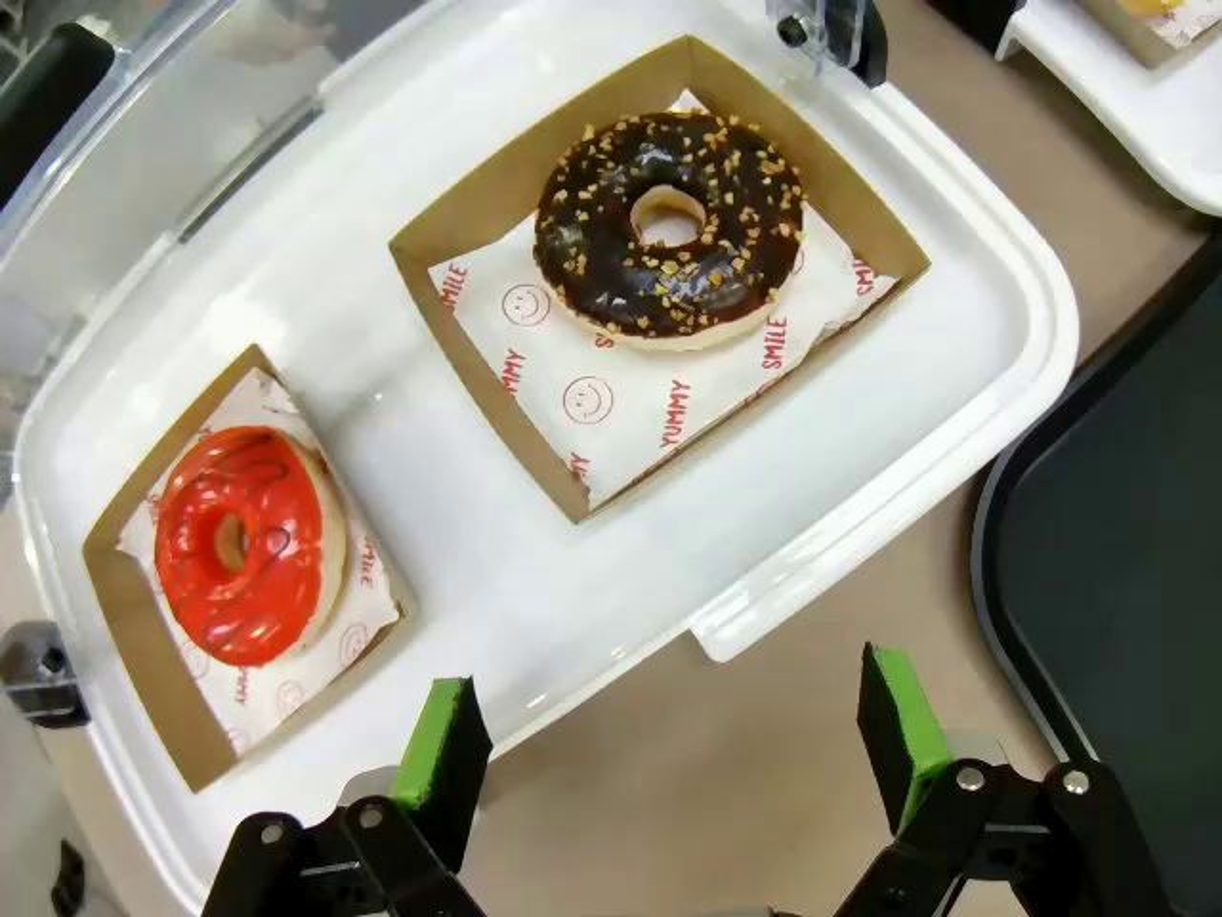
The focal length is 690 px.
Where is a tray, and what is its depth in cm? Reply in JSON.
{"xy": [913, 400], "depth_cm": 22.1}
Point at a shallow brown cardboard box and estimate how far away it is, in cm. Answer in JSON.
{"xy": [493, 199], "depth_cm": 24.4}
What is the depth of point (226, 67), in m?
0.235
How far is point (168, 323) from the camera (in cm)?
30.1
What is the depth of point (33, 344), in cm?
27.3
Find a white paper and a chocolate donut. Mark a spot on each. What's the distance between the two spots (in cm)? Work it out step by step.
White paper: at (252, 702), depth ≈ 26.1 cm
Chocolate donut: at (655, 297), depth ≈ 21.2 cm
Difference in the image plane ≈ 22.9 cm
Depth difference = 26.1 − 21.2 = 4.9 cm
Total distance = √(difference in the image plane² + depth difference²) = √(22.9² + 4.9²) = 23.4 cm
